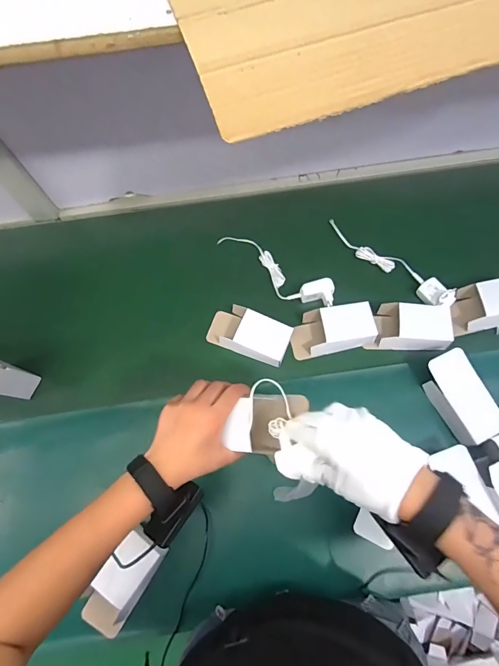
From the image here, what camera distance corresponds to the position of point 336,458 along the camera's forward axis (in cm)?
34.7

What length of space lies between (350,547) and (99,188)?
0.790 meters

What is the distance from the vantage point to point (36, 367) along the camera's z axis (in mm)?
703

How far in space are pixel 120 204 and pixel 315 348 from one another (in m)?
0.502

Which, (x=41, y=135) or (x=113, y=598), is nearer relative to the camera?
(x=113, y=598)

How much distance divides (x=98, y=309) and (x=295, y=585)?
0.594 meters

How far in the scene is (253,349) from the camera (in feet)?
2.140

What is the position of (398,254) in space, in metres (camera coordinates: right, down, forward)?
(0.292, -0.153, 0.744)

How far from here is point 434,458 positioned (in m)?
0.583

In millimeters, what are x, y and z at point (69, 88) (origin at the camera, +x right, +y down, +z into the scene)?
(-284, -385, 598)

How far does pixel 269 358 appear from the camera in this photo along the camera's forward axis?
25.73 inches

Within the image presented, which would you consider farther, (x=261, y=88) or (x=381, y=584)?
(x=381, y=584)

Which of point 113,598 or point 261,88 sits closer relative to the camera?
point 261,88

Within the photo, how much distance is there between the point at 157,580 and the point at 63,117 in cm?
75.9

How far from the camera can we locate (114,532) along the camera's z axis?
1.236 feet

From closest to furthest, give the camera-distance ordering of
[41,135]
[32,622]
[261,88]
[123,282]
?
[261,88] → [32,622] → [41,135] → [123,282]

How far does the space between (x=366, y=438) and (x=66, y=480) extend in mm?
572

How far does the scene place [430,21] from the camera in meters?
0.304

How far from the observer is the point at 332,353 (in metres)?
0.688

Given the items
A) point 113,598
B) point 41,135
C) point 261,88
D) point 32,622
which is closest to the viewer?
point 261,88

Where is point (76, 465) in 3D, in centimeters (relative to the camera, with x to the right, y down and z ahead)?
(-31.7, 24.2, 69.3)

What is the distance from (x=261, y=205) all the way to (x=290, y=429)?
52.0 cm

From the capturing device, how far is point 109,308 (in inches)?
29.86
